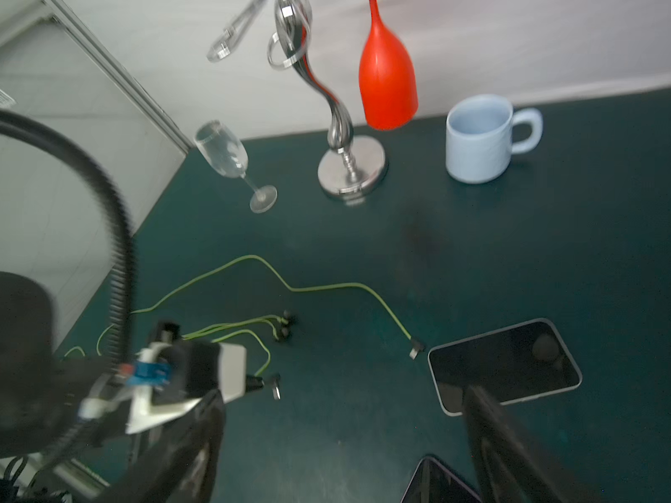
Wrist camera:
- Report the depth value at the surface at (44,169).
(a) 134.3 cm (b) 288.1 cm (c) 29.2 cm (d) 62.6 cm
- d
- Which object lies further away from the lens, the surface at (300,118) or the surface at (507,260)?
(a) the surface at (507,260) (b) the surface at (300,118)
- b
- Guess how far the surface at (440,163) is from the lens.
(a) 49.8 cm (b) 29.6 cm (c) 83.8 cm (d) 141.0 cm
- a
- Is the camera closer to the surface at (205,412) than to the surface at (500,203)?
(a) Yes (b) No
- a
